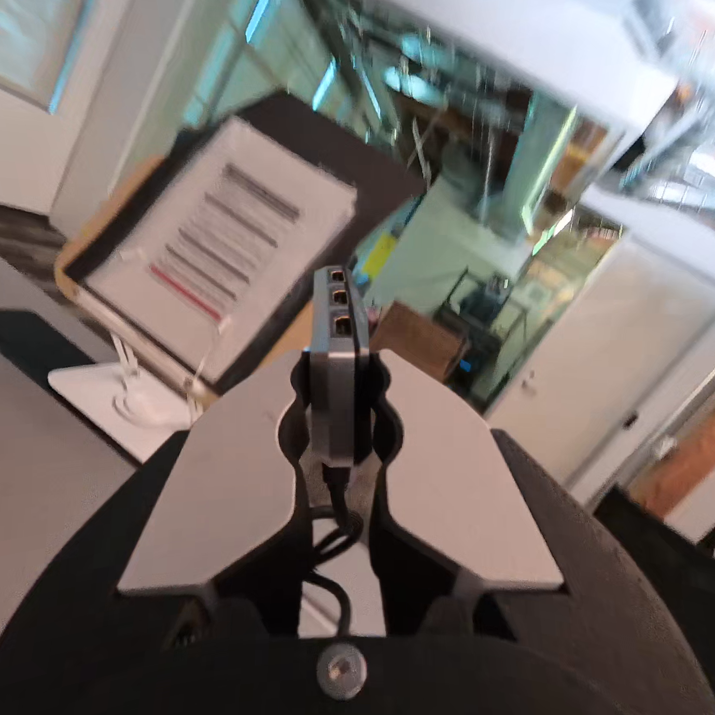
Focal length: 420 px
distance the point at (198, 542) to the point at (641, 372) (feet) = 14
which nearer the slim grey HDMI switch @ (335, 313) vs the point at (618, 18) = slim grey HDMI switch @ (335, 313)
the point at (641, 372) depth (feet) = 12
